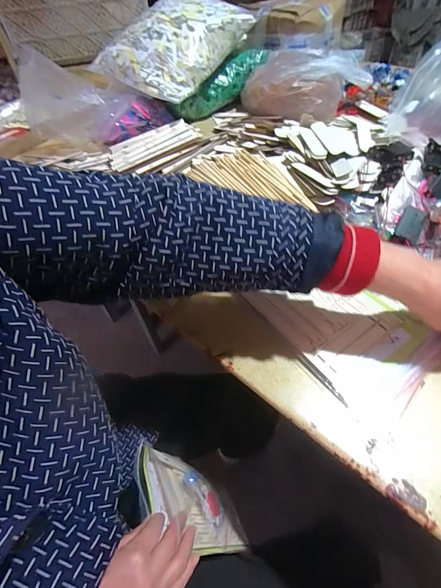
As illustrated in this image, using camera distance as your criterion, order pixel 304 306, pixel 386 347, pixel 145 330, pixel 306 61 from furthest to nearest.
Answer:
1. pixel 145 330
2. pixel 306 61
3. pixel 304 306
4. pixel 386 347

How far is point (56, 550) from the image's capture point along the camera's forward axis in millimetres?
205

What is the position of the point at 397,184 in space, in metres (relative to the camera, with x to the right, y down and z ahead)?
(0.276, -0.170, 0.463)

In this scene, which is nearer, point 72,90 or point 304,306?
point 304,306

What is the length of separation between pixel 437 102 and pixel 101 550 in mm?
918

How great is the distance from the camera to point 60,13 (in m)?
1.180

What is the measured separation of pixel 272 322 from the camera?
14.97 inches

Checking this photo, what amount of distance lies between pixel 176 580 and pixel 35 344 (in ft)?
1.001

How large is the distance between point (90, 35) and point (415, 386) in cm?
167.6

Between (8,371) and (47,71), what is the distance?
2.357 feet

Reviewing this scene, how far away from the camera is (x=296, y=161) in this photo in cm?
56.9

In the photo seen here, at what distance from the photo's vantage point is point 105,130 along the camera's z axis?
71.3 centimetres

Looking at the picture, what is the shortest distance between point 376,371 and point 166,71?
0.755m

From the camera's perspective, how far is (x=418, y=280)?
284 millimetres

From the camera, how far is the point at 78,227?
22.5 centimetres

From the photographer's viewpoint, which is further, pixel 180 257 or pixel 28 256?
pixel 180 257

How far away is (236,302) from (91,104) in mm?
600

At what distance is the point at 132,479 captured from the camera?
0.408 metres

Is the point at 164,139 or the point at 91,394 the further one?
the point at 164,139

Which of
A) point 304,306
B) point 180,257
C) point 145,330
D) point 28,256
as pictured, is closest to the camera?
point 28,256

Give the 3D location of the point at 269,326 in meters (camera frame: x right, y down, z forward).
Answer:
(0.062, 0.041, 0.377)

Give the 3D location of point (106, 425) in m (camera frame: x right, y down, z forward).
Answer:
(-0.094, 0.109, 0.248)

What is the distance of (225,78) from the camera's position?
793mm
